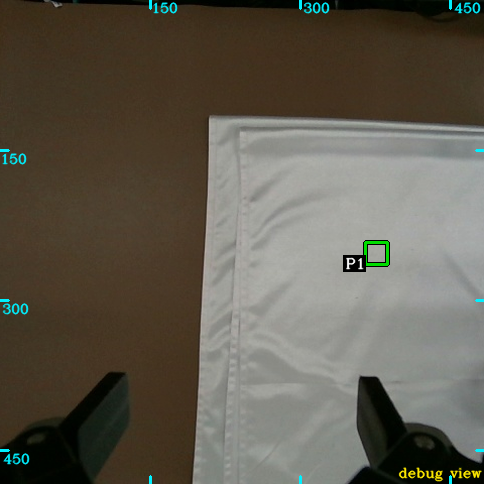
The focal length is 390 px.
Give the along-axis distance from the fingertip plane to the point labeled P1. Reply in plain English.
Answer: About 382mm.
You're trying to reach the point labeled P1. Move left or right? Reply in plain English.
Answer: Right, that's it.
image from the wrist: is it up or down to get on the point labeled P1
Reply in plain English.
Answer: Go up.
